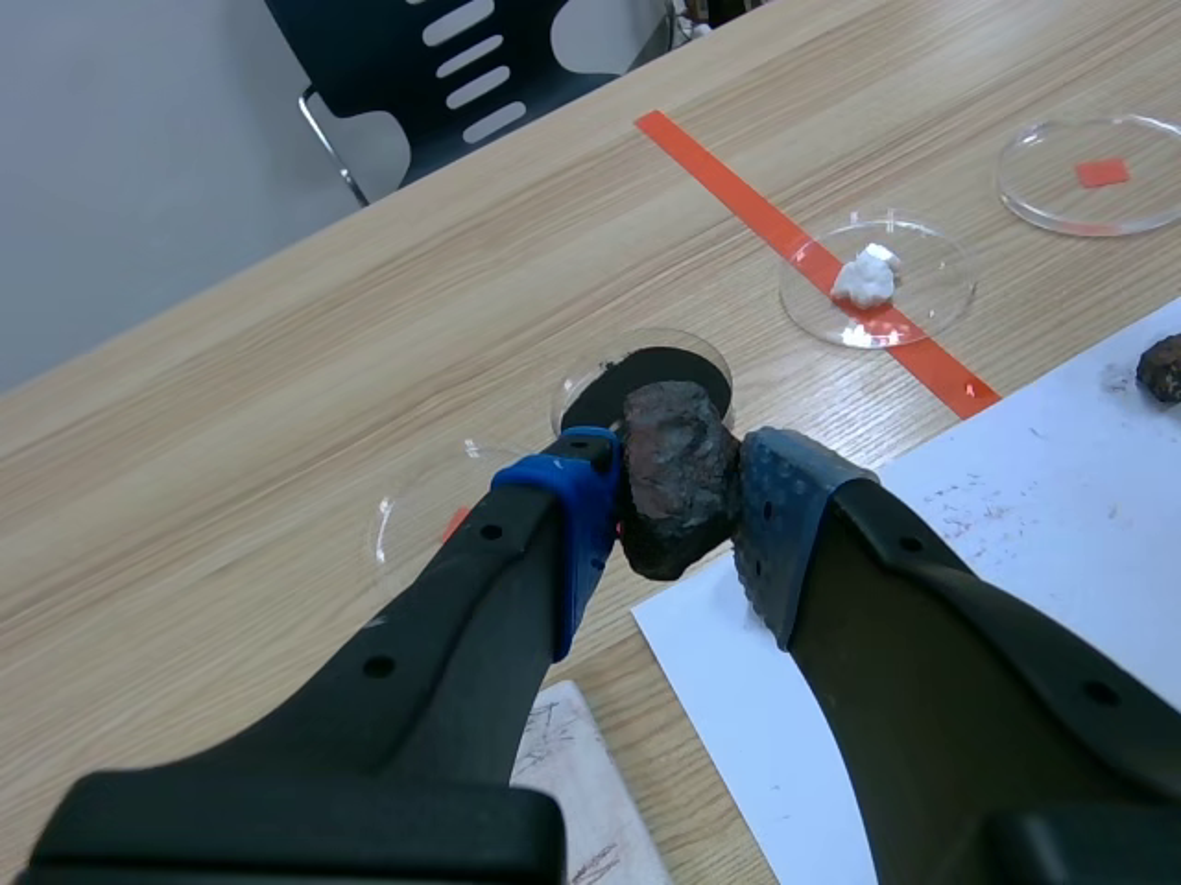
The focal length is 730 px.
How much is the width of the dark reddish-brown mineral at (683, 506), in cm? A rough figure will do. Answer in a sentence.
From the image, the width of the dark reddish-brown mineral at (683, 506) is estimated at 2 cm.
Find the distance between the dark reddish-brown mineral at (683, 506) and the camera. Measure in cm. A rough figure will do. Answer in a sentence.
The range from the camera to the dark reddish-brown mineral at (683, 506) is 14 cm.
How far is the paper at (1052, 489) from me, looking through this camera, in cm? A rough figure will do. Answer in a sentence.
The distance from the camera to the paper at (1052, 489) is 28 cm.
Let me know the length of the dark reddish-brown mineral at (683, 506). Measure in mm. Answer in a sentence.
Physically, the dark reddish-brown mineral at (683, 506) is about 41 mm in length.
